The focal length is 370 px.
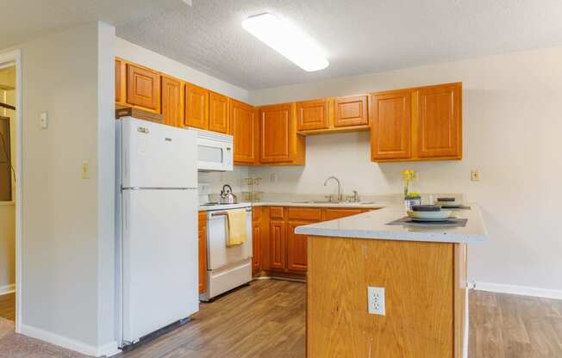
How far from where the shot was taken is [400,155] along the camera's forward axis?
3.86 meters

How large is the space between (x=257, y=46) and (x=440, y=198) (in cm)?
228

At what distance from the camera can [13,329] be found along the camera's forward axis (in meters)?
2.76

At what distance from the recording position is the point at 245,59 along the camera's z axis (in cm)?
374

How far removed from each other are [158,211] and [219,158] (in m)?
1.35

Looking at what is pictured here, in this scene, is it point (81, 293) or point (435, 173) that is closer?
point (81, 293)

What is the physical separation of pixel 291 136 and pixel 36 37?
8.60ft

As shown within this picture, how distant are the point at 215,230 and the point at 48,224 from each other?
134 cm

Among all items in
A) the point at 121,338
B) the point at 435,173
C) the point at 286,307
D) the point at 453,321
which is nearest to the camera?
the point at 453,321

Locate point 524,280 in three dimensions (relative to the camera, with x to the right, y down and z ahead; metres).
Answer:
(2.35, 0.98, 3.56)

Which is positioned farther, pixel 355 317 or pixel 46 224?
pixel 46 224

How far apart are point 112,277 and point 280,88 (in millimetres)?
3200

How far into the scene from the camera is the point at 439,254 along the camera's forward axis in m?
1.34

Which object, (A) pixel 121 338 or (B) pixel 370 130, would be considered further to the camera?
(B) pixel 370 130

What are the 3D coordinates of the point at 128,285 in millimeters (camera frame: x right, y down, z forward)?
(-998, 695, 2408)

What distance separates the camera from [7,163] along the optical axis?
12.9 feet

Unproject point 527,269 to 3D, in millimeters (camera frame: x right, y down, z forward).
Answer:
(2375, 878, 3562)

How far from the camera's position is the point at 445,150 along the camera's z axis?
3.65m

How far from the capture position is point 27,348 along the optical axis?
2428 millimetres

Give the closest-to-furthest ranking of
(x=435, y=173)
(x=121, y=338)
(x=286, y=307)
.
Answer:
(x=121, y=338) < (x=286, y=307) < (x=435, y=173)

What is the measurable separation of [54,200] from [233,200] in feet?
5.93

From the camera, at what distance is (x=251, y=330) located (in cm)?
270

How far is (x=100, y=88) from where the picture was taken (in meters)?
2.37
